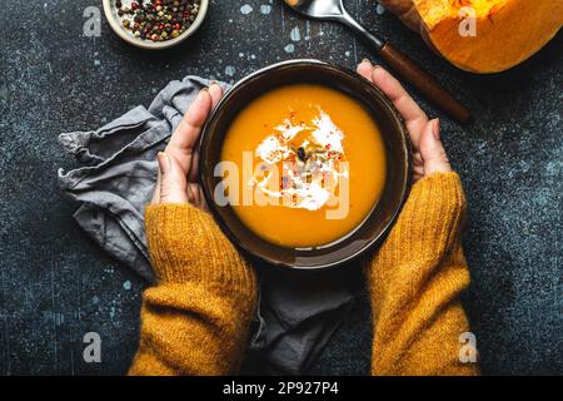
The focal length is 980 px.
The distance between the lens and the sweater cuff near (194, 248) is 749 mm.
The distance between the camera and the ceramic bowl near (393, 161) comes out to 752 mm.
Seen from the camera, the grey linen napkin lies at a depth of 801 mm.
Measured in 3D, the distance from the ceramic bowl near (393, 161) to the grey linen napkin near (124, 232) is 228 mm.
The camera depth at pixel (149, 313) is 762 mm.
